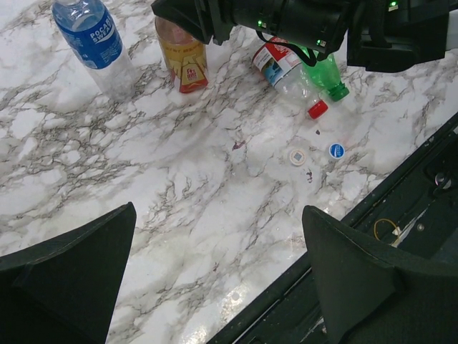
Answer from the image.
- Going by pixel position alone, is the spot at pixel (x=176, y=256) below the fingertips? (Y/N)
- Y
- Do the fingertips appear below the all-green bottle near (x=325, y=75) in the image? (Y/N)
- Y
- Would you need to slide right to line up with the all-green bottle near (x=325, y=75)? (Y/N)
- Y
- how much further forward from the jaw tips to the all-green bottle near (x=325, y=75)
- 14.7 inches
